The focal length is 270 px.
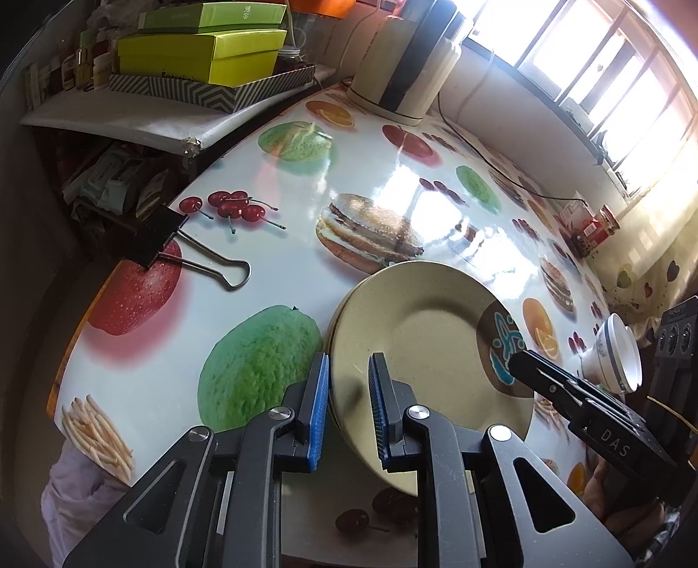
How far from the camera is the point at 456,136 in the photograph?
0.455m

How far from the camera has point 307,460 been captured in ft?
0.213

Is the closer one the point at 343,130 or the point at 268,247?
the point at 268,247

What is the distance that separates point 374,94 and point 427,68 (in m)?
0.096

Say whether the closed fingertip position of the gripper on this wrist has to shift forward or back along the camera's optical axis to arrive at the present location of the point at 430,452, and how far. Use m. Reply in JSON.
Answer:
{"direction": "back", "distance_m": 0.070}

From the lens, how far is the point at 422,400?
137 millimetres

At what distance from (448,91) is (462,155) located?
0.797ft

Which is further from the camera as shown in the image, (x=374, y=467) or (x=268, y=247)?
(x=268, y=247)

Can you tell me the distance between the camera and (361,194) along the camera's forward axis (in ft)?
0.783

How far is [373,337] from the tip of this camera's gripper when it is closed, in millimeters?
20

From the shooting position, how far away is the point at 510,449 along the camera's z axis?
56 mm

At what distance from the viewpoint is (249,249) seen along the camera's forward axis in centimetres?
17.3

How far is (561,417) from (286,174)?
37.5 centimetres

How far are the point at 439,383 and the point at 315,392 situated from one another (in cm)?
8.7

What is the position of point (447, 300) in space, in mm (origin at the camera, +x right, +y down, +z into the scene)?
(65, 5, 166)

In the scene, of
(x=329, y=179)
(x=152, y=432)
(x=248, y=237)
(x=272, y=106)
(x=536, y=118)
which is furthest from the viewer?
(x=536, y=118)

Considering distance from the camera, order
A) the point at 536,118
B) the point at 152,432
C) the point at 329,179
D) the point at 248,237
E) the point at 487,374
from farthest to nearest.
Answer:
the point at 536,118
the point at 329,179
the point at 248,237
the point at 487,374
the point at 152,432

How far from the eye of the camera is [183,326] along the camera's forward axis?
0.439ft

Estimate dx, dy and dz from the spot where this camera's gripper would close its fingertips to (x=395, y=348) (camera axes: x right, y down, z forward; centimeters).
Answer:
(2.7, -0.4, 1.4)

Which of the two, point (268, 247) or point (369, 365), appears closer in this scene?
point (369, 365)

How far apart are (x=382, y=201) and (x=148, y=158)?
22.27 inches

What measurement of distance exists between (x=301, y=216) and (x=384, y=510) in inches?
8.38

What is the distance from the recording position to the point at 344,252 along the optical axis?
199 millimetres

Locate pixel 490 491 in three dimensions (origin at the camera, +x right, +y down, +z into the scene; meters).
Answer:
(0.039, 0.053, 0.049)

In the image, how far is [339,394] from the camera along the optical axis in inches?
4.50

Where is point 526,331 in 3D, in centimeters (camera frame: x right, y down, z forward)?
(18.7, 4.0, 23.1)

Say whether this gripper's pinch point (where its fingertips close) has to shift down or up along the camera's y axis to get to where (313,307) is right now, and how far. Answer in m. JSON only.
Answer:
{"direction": "up", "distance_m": 0.025}
